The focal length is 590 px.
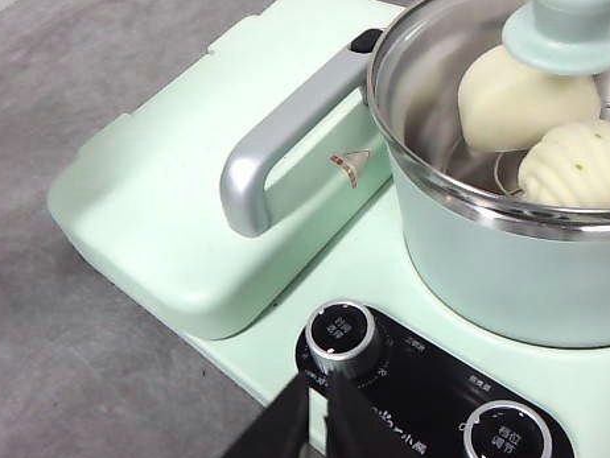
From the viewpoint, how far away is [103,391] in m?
0.371

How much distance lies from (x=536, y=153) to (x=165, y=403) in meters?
0.249

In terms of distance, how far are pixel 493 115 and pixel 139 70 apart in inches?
16.40

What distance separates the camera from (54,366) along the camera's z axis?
1.284 ft

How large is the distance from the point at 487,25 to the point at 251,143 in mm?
129

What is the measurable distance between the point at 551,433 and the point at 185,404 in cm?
20.6

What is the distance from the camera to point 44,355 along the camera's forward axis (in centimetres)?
39.9

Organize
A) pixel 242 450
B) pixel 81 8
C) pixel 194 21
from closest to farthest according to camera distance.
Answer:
pixel 242 450
pixel 194 21
pixel 81 8

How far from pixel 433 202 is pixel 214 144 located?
0.529 ft

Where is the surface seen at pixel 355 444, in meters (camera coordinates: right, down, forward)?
(0.008, 0.032, 0.089)

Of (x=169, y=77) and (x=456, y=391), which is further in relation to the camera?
(x=169, y=77)

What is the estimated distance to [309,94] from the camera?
304 mm

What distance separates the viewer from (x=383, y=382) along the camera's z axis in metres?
0.272

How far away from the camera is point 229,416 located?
34.0cm

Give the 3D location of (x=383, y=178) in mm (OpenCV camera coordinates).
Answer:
(45, -29, 341)

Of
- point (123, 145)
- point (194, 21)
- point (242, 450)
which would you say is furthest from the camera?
point (194, 21)

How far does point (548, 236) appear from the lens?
20.9cm

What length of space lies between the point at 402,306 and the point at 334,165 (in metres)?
0.084

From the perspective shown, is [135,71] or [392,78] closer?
[392,78]

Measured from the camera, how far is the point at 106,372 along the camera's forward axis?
379mm

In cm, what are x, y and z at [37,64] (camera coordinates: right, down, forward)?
(-28.7, -17.7, 65.5)

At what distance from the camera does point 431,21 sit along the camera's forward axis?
28.3 cm
